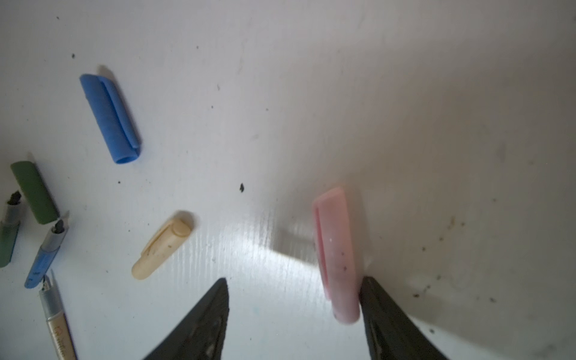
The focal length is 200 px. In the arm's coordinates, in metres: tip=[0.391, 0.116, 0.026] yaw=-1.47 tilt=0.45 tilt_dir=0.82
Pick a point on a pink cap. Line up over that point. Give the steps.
Pink cap: at (338, 255)
Spot straight below the gripper: (301, 269)
Error right in the image ≈ 0.019 m
Error up in the image ≈ 0.013 m
Image right, in the arm's axes = (cos(yaw), sin(yaw)) = (cos(-1.47), sin(-1.47)) = (0.101, -0.995)
Image up, in the arm's axes = (-sin(yaw), cos(yaw)) = (0.995, 0.101)
Move = error right × image right + error up × image up = 0.019 × (0.101, -0.995) + 0.013 × (0.995, 0.101) = (0.015, -0.018) m
Goal = tip + move = (0.391, 0.116) + (0.015, -0.018) = (0.406, 0.098) m
Length of the move = √(0.015² + (-0.018)²) = 0.023 m
Lined up to begin with (within 0.02 m)? 0.023 ≥ 0.02, so no
